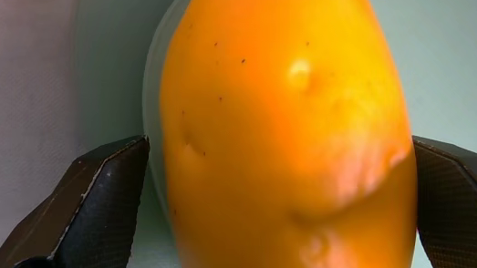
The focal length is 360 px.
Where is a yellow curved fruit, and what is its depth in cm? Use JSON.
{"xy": [286, 122], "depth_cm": 6.5}
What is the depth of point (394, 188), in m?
0.074
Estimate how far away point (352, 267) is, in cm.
6.8
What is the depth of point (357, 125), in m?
0.068
